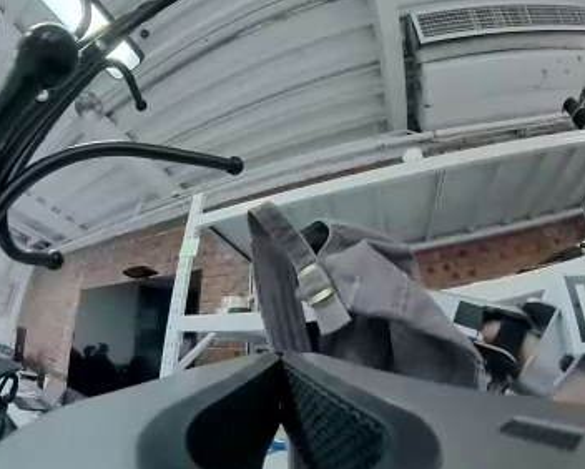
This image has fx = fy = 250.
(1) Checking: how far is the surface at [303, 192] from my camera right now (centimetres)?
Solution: 86.2 cm
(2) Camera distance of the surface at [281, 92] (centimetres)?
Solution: 153.0 cm
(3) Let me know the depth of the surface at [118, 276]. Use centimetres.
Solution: 197.2 cm
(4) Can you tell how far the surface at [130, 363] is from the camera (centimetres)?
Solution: 101.7 cm
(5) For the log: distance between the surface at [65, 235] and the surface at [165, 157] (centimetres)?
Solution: 374.0 cm
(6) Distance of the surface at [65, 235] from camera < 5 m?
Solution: yep
